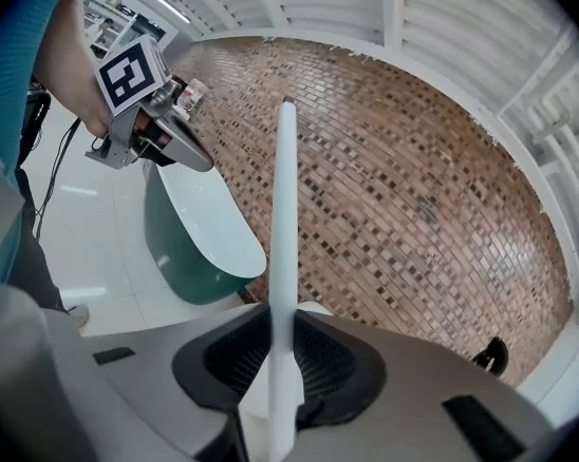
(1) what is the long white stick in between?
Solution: the black gripper fingers
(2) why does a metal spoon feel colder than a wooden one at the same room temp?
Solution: Metal conducts heat away from your hand faster than wood does.
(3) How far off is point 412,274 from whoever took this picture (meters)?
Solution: about 0.902 m
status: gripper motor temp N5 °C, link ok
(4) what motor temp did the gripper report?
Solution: The gripper motor temp is N5 °C.
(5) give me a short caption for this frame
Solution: A gripper holds up a long white stick in a room with a brick-patterned surface.
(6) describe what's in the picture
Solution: A wide-angle view shows a gripper holding a white stick, with a green and white tub, a brick-patterned surface and a hand with a second gripper device nearby.
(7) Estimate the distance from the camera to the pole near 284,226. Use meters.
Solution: about 0.124 m
